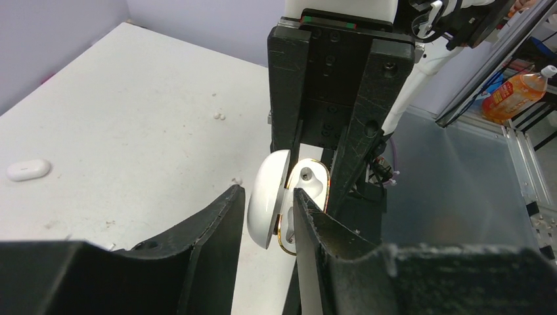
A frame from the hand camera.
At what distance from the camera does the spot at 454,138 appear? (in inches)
32.6
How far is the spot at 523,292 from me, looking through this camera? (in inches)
1.2
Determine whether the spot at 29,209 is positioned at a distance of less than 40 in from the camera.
Yes.
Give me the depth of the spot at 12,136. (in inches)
23.2
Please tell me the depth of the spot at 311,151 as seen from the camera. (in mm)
706
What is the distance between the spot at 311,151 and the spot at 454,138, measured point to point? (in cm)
45.7
